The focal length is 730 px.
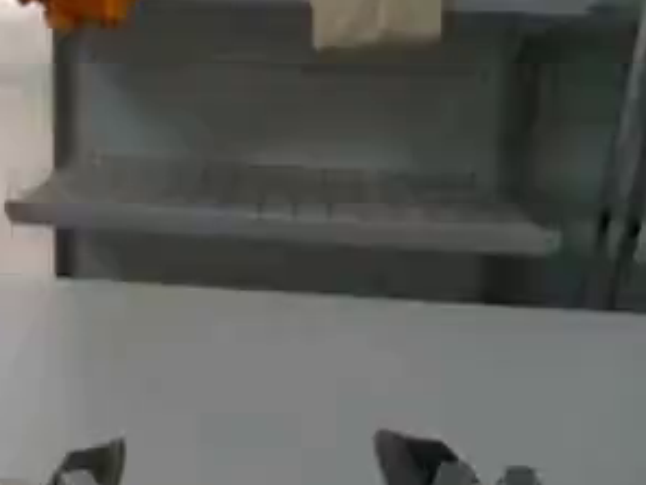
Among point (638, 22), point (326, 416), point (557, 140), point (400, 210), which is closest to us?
point (326, 416)

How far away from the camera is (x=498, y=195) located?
1.438 m

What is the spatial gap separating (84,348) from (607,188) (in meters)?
0.833

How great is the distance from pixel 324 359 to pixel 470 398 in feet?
0.342

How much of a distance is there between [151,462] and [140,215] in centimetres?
83.0

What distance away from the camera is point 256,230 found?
1178 millimetres

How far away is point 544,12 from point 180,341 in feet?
2.813

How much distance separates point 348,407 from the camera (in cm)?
45.1

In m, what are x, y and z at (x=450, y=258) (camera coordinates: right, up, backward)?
(0.262, -0.038, -1.557)

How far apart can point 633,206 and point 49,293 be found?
0.837 metres

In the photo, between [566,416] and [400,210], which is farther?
[400,210]

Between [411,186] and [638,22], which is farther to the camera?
[411,186]

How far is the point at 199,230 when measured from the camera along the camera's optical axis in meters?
1.178

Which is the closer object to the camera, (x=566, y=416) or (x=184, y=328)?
(x=566, y=416)

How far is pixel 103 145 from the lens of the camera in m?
1.513

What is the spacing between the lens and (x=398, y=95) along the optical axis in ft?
4.939

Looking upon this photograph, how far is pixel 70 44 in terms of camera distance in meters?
1.457

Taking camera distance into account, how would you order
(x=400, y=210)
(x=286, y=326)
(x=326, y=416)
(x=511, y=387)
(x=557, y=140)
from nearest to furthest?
(x=326, y=416), (x=511, y=387), (x=286, y=326), (x=400, y=210), (x=557, y=140)

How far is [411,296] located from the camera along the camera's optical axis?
1568 millimetres

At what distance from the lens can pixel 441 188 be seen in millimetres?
1451

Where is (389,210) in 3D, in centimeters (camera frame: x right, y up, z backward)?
(10.9, 5.1, -126.6)

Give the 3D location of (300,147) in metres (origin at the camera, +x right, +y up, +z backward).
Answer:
(-0.052, 0.194, -1.529)

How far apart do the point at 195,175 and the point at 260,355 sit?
36.91 inches
